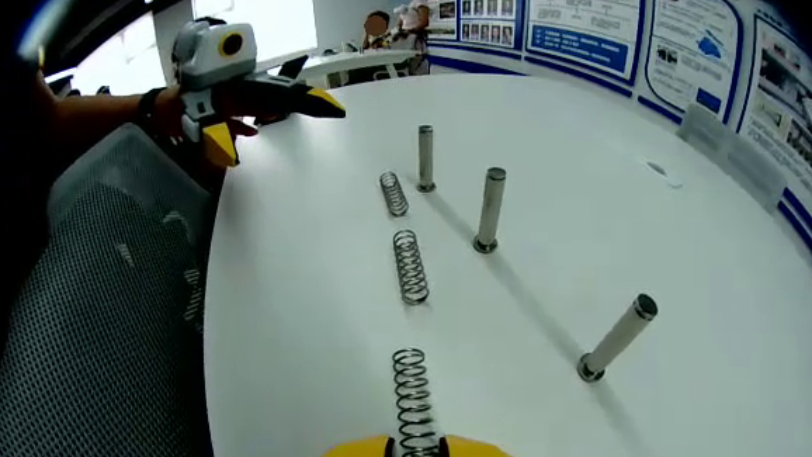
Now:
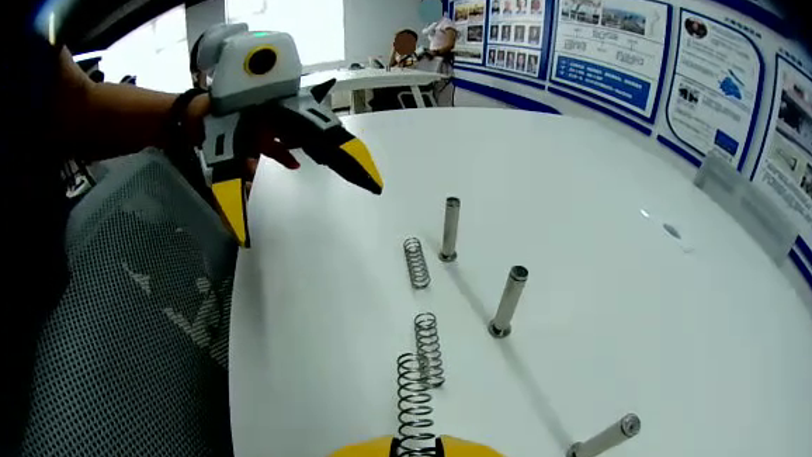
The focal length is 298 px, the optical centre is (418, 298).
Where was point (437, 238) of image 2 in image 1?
[414, 171]
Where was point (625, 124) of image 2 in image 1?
[605, 87]
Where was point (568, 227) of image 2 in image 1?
[548, 161]
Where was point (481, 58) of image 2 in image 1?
[454, 33]
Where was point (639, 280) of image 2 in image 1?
[628, 206]
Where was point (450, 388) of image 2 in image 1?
[434, 304]
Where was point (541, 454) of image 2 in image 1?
[549, 374]
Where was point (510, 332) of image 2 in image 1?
[497, 246]
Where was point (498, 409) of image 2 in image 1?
[491, 322]
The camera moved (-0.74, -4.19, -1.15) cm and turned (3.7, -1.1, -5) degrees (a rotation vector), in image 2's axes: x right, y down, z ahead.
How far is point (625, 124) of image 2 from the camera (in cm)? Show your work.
Same point in image 1: (605, 87)
Lens distortion: too large to triangulate
Depth by eye ≈ 155.6 cm
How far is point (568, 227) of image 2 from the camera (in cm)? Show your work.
Same point in image 1: (548, 161)
Lens distortion: too large to triangulate
Depth by eye ≈ 31.2 cm
